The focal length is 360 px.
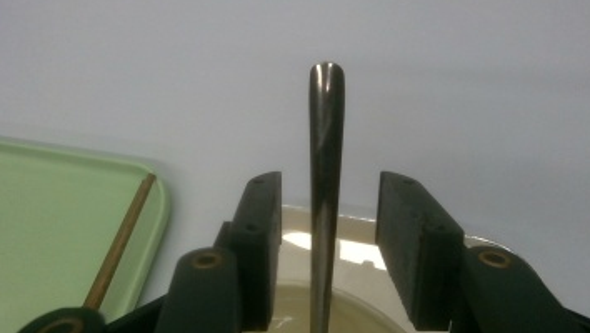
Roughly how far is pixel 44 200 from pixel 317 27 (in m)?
0.230

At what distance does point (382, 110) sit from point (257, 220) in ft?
0.534

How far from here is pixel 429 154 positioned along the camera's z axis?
204 millimetres

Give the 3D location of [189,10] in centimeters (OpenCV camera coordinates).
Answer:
(-9.0, -13.2, 31.1)

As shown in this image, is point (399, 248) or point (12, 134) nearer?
point (399, 248)

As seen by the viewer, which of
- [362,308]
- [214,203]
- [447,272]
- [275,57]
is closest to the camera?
[447,272]

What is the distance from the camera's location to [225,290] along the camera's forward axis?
0.062 meters

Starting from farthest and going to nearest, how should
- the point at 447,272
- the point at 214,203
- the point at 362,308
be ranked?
the point at 214,203 → the point at 362,308 → the point at 447,272

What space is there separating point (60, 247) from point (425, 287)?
0.791 feet

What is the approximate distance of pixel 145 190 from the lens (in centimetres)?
23.3

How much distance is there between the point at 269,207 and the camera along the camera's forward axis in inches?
3.37

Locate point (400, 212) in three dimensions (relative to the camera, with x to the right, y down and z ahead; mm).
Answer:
(24, 11, 83)

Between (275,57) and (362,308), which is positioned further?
(275,57)

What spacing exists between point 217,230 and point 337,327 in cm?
8.8

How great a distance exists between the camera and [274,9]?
0.287 metres

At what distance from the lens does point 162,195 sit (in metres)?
0.227

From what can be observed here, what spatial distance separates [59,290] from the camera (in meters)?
0.219

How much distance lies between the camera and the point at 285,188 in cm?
21.5

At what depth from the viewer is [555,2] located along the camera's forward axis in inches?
9.03

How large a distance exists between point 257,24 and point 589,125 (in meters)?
0.226

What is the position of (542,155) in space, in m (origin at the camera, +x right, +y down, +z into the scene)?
(0.130, -0.006, 0.189)

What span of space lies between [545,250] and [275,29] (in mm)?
224

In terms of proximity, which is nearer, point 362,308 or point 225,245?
point 225,245
